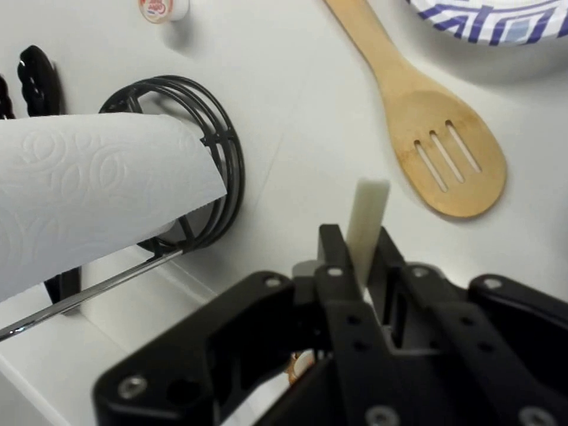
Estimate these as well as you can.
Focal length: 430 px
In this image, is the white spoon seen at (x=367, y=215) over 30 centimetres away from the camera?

no

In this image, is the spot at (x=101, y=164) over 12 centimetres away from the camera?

yes

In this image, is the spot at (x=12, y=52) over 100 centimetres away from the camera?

no

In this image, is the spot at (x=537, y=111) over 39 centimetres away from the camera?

no

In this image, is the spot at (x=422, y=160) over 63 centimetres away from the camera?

no

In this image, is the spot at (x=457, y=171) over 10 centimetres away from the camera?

yes

